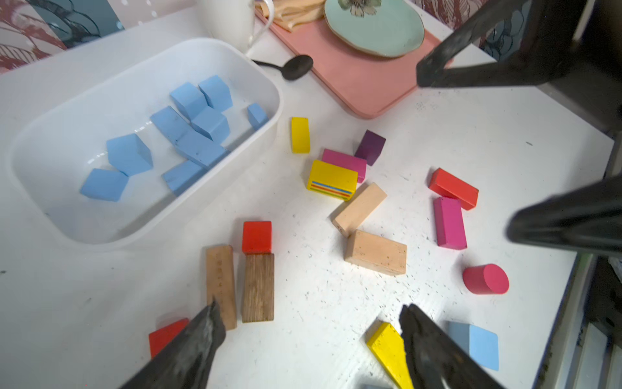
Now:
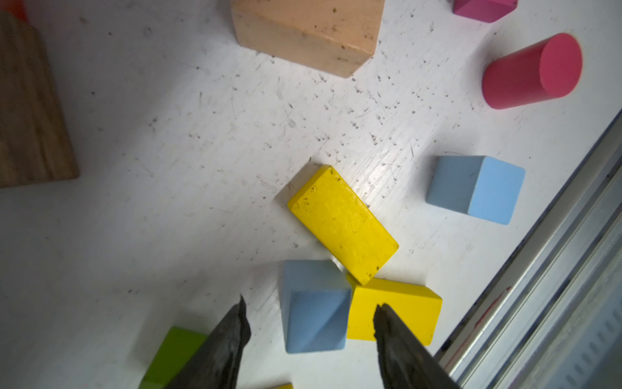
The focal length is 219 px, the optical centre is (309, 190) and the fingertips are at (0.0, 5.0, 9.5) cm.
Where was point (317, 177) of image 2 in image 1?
[383, 329]
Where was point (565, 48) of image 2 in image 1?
[495, 271]
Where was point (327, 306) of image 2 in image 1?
out of view
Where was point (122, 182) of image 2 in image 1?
[290, 323]
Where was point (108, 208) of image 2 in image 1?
[281, 337]
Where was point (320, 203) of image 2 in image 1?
[386, 344]
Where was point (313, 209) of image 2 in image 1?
[383, 347]
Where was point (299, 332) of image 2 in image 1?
out of view
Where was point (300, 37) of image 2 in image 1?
[374, 265]
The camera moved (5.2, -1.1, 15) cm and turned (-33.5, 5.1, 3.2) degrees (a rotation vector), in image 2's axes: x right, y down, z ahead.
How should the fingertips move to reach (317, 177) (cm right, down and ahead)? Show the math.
Same point in image 1: (383, 329)
Lens distortion: small
Without the rotation = (383, 329) rotated by (33.5, -5.1, -3.2) degrees = (355, 182)
Parallax in x = 355 - 317 = 38 px
Pixels from centre = 355 - 309 = 46 px
Depth = (focal length * move right - pixels from centre * move ahead) / parallax = (219 * 5.2 - 46 * 15) / 38 = (1138.8 - 690) / 38 = 448.8 / 38 = 11.8 cm
Right of the camera = (x - centre x) * depth / focal length = (317 - 309) * 11.8 / 219 = 0.4 cm
Down from the camera = (y - centre y) * depth / focal length = (177 - 190) * 11.8 / 219 = -0.7 cm
Offset = (right, down, depth) - fingertips = (0.4, -0.7, 11.8) - (0.0, 5.0, 9.5) = (0.4, -5.7, 2.3) cm
Would closing now pinch that exact spot? no
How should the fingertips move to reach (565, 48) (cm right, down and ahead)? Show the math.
Same point in image 1: (495, 271)
Lens distortion: small
Without the rotation = (495, 271) rotated by (33.5, -5.1, -3.2) degrees = (460, 129)
Parallax in x = 460 - 565 = -105 px
Pixels from centre = 460 - 309 = 151 px
Depth = (focal length * move right - pixels from centre * move ahead) / parallax = (219 * 5.2 - 151 * 15) / (-105) = (1138.8 - 2265) / (-105) = -1126.2 / (-105) = 10.7 cm
Right of the camera ~ 12.6 cm
Down from the camera ~ -6.5 cm
Offset = (right, down, depth) - fingertips = (12.6, -6.5, 10.7) - (0.0, 5.0, 9.5) = (12.6, -11.5, 1.2) cm
Would closing now pinch that exact spot? no
